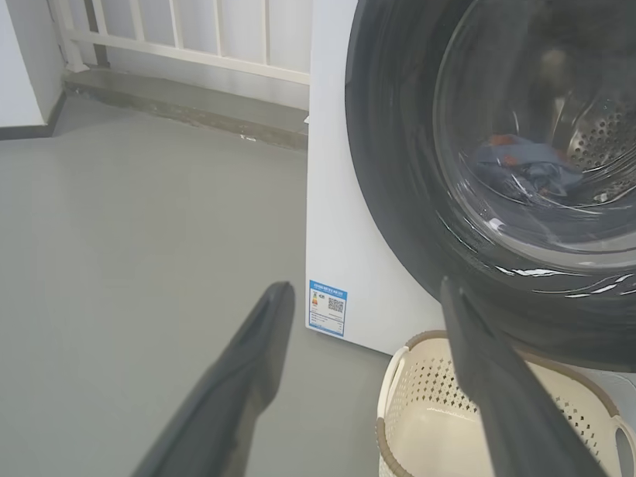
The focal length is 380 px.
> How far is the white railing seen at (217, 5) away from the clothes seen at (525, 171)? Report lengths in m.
1.232 meters.
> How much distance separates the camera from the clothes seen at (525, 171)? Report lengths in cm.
47.0 centimeters.
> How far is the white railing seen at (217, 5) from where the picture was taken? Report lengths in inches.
51.3 inches.
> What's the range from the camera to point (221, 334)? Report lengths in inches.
27.4 inches.
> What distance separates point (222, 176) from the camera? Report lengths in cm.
118.6 centimeters.
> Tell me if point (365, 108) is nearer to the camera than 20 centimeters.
No.
